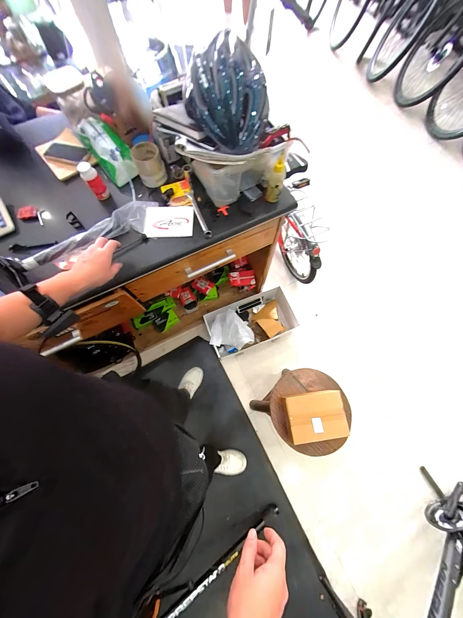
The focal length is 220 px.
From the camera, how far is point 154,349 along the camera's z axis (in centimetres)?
146.6

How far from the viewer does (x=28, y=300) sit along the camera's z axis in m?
0.418

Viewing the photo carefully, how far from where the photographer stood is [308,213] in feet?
3.837

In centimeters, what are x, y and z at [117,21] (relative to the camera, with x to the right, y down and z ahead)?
(-29.6, -74.7, 57.9)

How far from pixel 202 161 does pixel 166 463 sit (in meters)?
0.621

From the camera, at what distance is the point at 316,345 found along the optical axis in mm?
1603

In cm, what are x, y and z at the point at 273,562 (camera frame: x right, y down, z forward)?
(6.2, 37.6, 33.1)

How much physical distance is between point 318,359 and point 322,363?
1.67 inches

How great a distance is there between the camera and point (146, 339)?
138.3 centimetres

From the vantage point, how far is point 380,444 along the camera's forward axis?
1352mm

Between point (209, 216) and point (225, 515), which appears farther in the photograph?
point (225, 515)

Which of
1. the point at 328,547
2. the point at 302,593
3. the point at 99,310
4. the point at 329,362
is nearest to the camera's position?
the point at 99,310

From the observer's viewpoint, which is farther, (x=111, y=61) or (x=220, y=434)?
(x=220, y=434)

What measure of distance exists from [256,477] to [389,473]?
0.767 metres

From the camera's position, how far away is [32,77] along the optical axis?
59.01 inches

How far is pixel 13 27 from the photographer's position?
145.2 centimetres

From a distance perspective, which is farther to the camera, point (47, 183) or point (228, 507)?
point (228, 507)

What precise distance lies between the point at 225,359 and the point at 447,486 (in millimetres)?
1355

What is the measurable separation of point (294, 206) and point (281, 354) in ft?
3.057

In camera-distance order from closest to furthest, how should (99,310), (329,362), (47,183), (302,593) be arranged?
(99,310), (47,183), (302,593), (329,362)

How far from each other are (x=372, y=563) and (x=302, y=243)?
1.693 m

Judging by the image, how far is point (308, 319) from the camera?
61.74 inches

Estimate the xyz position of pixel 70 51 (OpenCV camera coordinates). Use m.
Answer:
(-0.990, -1.584, 1.372)
